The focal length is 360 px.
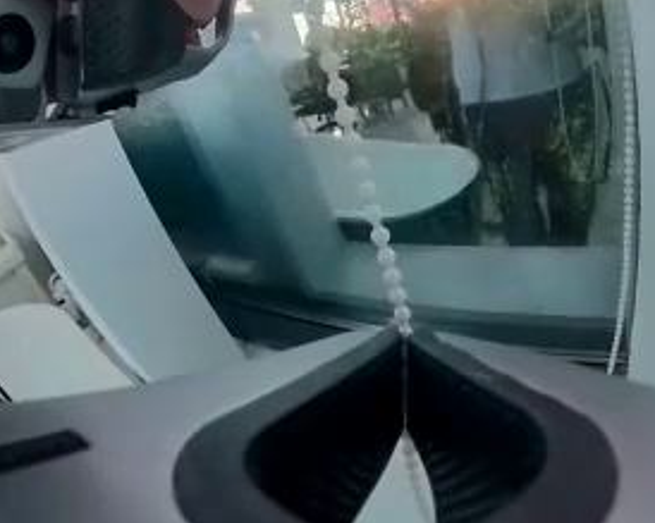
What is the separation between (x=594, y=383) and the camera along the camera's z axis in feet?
0.226

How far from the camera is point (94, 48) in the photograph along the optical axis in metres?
0.108

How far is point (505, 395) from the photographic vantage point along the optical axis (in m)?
0.073

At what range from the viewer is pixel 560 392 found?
0.069m

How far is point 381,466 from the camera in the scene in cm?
10.8

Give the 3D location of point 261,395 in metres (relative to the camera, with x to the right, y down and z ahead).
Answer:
(-0.014, 0.029, 0.082)

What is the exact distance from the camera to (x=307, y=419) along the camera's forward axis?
8.1 cm

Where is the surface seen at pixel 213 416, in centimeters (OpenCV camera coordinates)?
(-2.3, 3.1, 7.4)

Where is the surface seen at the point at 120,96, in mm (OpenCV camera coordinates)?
(-83, -58, 127)

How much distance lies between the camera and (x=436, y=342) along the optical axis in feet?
0.328

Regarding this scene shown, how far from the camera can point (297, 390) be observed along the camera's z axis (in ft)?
0.274

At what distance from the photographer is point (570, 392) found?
68mm
